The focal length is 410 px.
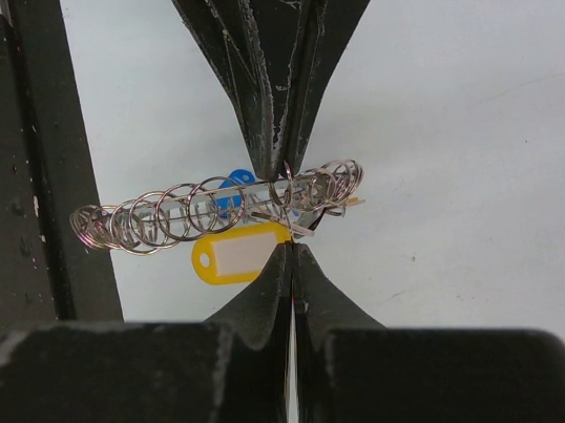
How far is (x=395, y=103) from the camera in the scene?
383 millimetres

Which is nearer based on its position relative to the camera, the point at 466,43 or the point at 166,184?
the point at 166,184

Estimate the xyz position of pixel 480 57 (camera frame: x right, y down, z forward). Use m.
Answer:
(0.205, -0.160, 0.413)

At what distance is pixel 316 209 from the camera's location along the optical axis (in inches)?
7.38

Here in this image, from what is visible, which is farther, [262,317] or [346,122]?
[346,122]

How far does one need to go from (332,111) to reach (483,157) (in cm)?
16.3

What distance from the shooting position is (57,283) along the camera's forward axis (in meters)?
0.303

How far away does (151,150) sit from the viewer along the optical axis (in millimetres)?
327

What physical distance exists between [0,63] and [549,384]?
1.246 feet

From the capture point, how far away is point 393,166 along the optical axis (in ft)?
1.229

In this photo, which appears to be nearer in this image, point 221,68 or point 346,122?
point 221,68

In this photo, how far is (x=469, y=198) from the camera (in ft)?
1.279

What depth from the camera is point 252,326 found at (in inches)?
3.00

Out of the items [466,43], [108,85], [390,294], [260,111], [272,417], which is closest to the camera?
[272,417]

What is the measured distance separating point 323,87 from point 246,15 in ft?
0.110

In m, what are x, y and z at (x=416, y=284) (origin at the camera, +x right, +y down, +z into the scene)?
(0.120, 0.066, 0.366)

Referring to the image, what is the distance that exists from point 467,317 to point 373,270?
10.4 cm

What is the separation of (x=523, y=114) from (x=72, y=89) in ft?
1.403

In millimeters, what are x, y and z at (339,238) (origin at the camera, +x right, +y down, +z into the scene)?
(49, 23, 354)

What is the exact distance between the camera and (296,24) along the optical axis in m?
0.099

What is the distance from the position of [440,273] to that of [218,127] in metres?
0.237

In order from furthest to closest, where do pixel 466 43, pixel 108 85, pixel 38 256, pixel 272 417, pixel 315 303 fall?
pixel 466 43 > pixel 108 85 > pixel 38 256 > pixel 315 303 > pixel 272 417

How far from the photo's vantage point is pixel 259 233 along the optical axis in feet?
0.532
